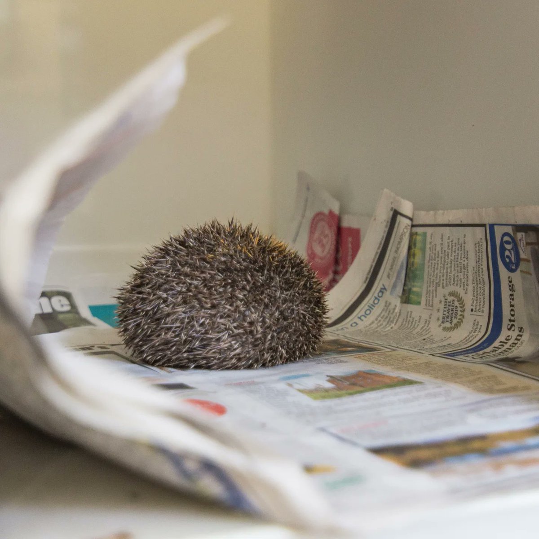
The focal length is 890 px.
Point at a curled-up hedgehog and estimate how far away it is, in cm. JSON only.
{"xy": [221, 301], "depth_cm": 63.6}
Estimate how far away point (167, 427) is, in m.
0.40
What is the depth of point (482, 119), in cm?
73.0
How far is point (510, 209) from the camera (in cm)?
69.7
